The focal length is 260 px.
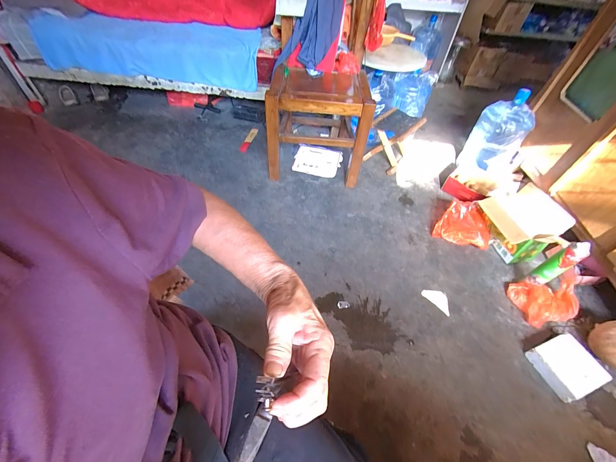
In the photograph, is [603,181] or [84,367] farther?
[603,181]

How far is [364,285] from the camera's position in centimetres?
113.3

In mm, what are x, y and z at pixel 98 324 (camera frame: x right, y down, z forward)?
(-149, 67, 189)

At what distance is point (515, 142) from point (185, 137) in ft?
6.38

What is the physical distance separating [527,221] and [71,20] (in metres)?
2.31

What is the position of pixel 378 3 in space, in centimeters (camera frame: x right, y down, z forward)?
(31.3, -100.1, 116.8)

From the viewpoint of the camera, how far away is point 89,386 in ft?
0.58

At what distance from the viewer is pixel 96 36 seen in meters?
1.28

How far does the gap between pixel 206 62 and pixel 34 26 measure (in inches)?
30.19

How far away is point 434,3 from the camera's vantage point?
74.94 inches

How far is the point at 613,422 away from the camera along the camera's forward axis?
81.9cm

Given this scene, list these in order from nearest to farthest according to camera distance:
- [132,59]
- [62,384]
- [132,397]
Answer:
[62,384] → [132,397] → [132,59]

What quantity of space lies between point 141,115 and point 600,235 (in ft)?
8.26

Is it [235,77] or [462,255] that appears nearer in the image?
[462,255]

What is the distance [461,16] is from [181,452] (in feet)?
9.18

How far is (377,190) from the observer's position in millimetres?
1525

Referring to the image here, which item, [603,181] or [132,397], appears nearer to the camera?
[132,397]

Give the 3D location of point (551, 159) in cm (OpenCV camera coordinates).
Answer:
(118.0, -34.7, 128.4)

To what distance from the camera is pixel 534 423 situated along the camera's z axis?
0.83m

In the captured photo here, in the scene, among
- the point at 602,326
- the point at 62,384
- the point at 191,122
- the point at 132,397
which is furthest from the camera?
the point at 191,122

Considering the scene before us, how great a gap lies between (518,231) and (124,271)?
55.49 inches

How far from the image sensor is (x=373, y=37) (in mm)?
1252

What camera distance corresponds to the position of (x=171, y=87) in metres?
1.47
